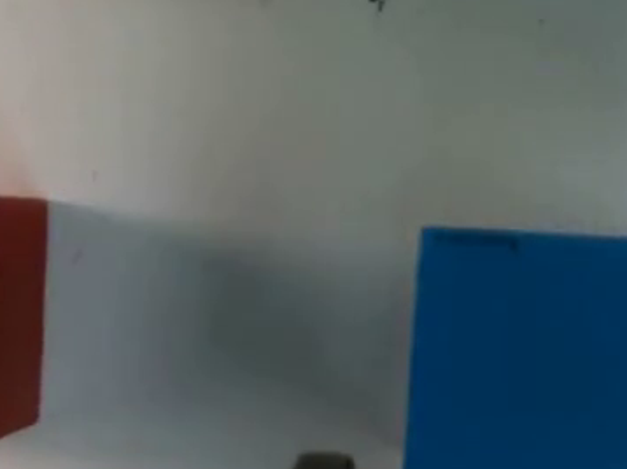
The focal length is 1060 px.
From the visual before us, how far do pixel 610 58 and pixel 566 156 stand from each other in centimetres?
2.2

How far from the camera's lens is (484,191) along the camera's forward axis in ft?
0.74

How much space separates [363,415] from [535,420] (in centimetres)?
6.3

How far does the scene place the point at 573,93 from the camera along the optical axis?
22.2cm

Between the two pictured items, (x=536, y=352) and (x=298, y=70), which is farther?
(x=298, y=70)

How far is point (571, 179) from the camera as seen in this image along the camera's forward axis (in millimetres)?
222

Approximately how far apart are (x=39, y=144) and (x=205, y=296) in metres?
0.05

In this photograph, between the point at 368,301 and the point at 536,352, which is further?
the point at 368,301

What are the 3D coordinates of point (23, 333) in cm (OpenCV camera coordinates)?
(-6.0, 2.1, 23.0)

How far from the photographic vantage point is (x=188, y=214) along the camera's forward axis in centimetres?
23.6

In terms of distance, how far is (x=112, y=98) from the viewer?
9.42 inches

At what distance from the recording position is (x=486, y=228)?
0.23m

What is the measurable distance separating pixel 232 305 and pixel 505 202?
0.06m

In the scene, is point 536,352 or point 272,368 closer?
point 536,352

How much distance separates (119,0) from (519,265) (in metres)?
0.11

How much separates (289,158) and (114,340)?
56mm

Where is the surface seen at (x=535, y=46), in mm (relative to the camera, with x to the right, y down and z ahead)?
(47, -40, 224)

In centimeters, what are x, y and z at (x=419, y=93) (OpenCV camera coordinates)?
(2.3, -3.0, 22.8)

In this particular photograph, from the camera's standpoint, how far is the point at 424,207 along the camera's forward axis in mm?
228

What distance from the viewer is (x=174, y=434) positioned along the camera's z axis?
0.24 metres

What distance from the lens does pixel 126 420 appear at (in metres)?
0.24
